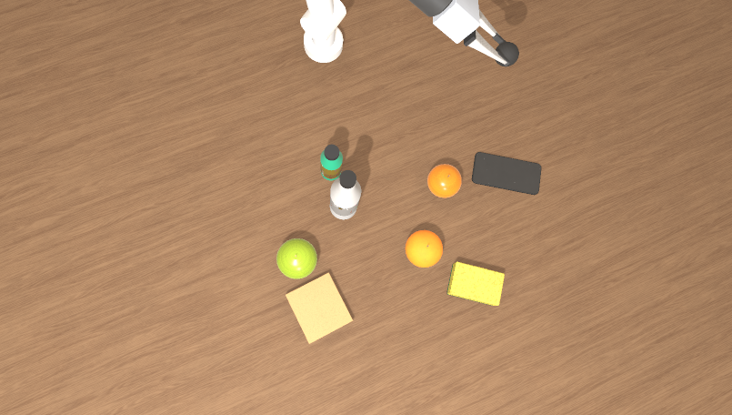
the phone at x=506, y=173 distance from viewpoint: 1183 mm
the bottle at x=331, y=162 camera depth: 1048 mm
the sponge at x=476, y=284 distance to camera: 1097 mm
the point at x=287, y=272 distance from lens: 1046 mm
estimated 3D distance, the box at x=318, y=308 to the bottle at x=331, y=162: 300 mm
